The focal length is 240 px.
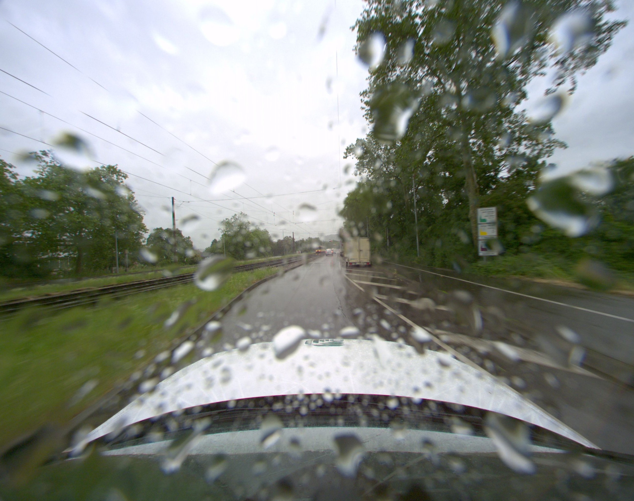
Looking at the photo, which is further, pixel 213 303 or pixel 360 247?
pixel 360 247

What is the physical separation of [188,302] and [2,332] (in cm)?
253

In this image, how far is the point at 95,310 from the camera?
468cm

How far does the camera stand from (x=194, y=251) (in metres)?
48.1

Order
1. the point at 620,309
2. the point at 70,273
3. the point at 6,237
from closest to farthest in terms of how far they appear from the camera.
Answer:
the point at 620,309
the point at 6,237
the point at 70,273

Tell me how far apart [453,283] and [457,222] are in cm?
297

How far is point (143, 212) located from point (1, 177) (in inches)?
502

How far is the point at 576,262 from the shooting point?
9104 mm

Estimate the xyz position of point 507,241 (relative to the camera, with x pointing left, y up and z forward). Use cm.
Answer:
(-866, 34, 1101)

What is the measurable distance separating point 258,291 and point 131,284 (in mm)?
8216

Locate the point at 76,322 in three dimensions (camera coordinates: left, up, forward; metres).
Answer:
(4.13, -1.22, 4.01)

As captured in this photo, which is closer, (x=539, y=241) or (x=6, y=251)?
(x=539, y=241)

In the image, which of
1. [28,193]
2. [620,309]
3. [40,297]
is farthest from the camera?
[28,193]

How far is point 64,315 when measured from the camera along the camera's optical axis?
13.6 feet

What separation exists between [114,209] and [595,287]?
37869 millimetres

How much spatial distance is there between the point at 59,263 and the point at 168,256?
30230 millimetres

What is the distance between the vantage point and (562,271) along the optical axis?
830cm

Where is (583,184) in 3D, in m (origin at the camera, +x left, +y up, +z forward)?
(-45.41, 11.06, 41.01)

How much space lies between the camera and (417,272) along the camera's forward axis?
12.5 metres

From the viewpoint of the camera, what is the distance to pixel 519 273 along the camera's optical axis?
9171 mm

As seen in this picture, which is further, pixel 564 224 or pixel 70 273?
pixel 70 273

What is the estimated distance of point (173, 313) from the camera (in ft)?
14.9

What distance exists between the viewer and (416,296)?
7470 millimetres
